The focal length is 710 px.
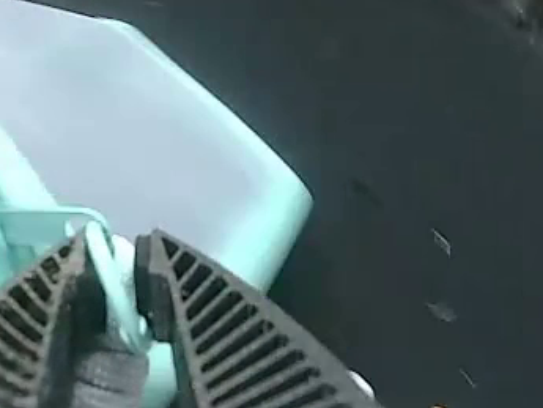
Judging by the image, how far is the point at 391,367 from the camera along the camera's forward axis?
12.26 inches

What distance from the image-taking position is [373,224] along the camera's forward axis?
1.136ft

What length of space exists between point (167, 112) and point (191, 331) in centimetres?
22.9

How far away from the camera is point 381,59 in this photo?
0.41 metres

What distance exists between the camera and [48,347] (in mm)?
96

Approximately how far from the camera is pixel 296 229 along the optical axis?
325 millimetres

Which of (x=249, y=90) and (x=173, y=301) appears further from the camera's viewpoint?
(x=249, y=90)

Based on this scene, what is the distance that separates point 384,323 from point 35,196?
0.681 feet

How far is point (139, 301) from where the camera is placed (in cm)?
12.1

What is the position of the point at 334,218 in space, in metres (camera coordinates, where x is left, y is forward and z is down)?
(-0.029, 0.341, 0.006)

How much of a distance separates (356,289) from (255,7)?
0.17 m

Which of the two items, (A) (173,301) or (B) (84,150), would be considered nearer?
(A) (173,301)

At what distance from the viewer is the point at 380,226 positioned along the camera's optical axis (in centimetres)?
34.7

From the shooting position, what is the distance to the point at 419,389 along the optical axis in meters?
0.31

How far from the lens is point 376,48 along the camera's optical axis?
0.41 meters

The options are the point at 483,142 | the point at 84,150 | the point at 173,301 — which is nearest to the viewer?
the point at 173,301

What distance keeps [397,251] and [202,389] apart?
0.26 m

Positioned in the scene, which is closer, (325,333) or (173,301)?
(173,301)

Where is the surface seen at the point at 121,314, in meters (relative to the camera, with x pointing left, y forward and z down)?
(0.025, 0.120, 0.019)

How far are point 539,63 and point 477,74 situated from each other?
4.7 cm

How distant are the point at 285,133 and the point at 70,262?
9.80 inches

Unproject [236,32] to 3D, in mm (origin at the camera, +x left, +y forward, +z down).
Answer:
(18, 379, -92)

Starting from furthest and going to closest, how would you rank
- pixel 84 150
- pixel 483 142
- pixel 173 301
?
pixel 483 142 → pixel 84 150 → pixel 173 301
